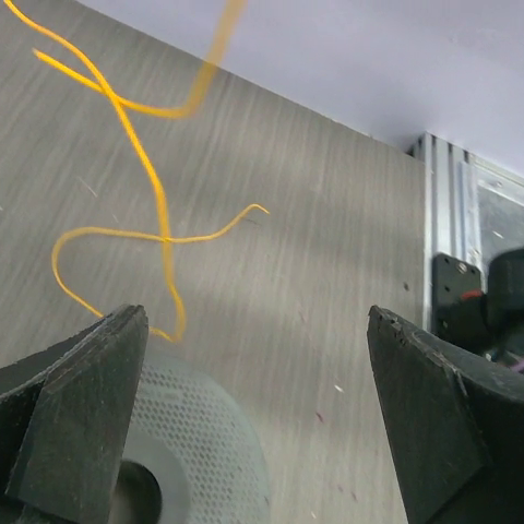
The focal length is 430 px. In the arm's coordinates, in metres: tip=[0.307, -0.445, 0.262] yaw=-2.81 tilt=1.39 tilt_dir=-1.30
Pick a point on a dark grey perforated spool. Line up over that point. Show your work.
Dark grey perforated spool: at (191, 436)
Spot straight below the gripper: (179, 406)
Gap right in the picture ≈ 0.010 m
Gap up in the picture ≈ -0.018 m
Picture right, in the arm's axes = (cos(yaw), sin(yaw)) = (cos(-2.81), sin(-2.81)) = (-0.946, -0.326)
Picture up, in the arm's axes = (-sin(yaw), cos(yaw)) = (0.326, -0.946)
Move = gap right · picture right + gap up · picture up = 0.010 · (-0.946, -0.326) + (-0.018) · (0.326, -0.946) = (-0.015, 0.014) m
Goal = tip + move = (0.307, -0.445) + (-0.015, 0.014) = (0.292, -0.431) m
Distance to move = √((-0.015)² + 0.014²) = 0.021 m
Lined up before the move (within 0.02 m)? 0.021 ≥ 0.02, so no
